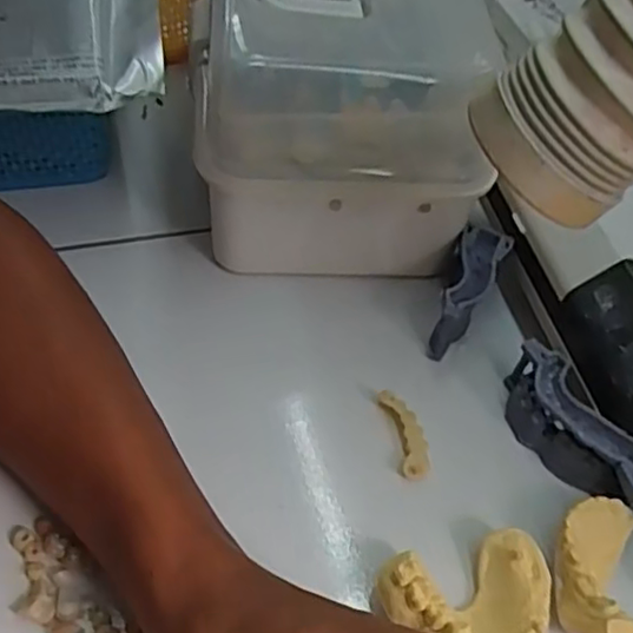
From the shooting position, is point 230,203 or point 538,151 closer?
point 538,151

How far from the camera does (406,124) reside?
0.373m

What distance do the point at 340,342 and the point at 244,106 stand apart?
13.4 centimetres

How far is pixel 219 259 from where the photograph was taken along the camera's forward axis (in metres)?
0.422

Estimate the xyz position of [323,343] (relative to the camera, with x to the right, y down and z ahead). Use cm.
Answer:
(0.3, 1.5, 41.0)

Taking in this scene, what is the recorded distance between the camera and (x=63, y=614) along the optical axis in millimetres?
284

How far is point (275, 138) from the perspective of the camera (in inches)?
14.31

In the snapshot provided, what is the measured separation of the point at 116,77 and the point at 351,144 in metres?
0.136

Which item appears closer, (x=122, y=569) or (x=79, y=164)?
(x=122, y=569)

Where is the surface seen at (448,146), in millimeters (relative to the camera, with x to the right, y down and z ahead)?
(65, -84, 384)

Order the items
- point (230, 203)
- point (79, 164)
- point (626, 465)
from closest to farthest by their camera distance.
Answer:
point (626, 465) < point (230, 203) < point (79, 164)

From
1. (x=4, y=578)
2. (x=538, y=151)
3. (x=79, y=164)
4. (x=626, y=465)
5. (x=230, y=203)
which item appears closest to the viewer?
(x=538, y=151)

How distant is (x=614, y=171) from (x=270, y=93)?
16.9 centimetres

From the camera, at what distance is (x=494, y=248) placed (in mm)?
416

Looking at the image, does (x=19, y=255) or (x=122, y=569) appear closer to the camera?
(x=122, y=569)

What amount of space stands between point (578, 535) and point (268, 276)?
0.693 feet

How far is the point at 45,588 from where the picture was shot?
0.956 ft

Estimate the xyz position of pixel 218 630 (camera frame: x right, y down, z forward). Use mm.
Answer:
(-32, 103, 232)

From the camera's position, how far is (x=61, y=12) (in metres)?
0.411

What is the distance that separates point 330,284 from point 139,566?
0.218 metres

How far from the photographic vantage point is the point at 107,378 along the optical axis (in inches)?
12.12

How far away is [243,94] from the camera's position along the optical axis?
36.4 cm

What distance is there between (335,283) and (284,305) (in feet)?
0.108
